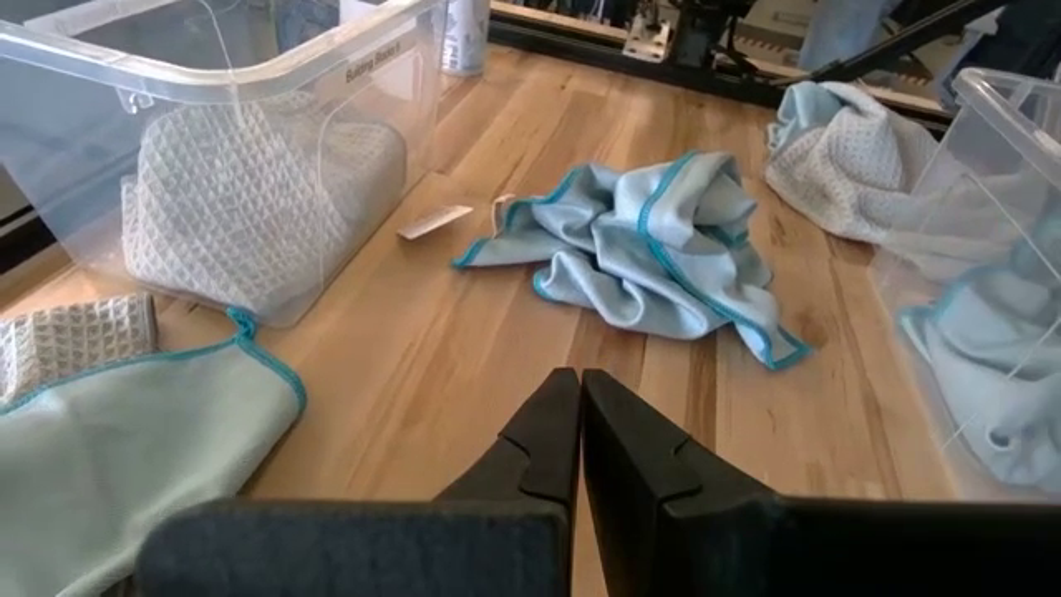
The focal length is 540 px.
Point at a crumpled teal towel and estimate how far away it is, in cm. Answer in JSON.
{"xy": [645, 249], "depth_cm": 34.2}
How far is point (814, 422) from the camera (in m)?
0.30
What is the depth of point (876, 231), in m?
0.43
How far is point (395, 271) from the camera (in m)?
0.35
